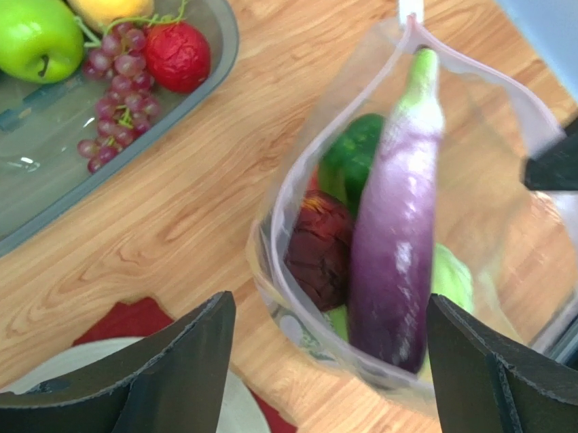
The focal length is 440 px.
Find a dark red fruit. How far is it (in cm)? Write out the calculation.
Location: (178, 46)
Endpoints: (146, 62), (210, 54)
Apparent size = √((210 − 146)² + (62 − 54)²) = 64 px
Actual size ≈ 6.2 cm
Distance = focal length × actual size ÷ apparent size = 440 × 6.2 ÷ 64 = 42.6 cm
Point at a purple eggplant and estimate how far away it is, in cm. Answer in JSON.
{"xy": [392, 241], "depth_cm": 19.8}
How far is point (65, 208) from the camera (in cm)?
36.1
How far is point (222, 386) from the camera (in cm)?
12.8
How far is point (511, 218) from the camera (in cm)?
55.8
